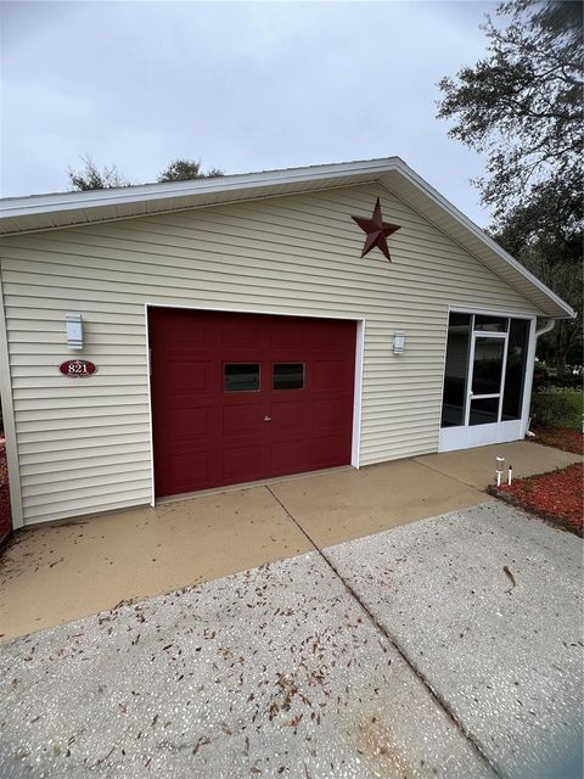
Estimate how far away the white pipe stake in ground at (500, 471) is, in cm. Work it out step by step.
Edge pixels: (499, 456), (498, 487)
Real size ≈ 40.3 cm
Size in pixels = √((499 − 498)² + (487 − 456)²) = 31 px
Focal length ≈ 350 px
Depth = focal length × real size ÷ size in pixels = 350 × 40.3 ÷ 31 = 455.0 cm
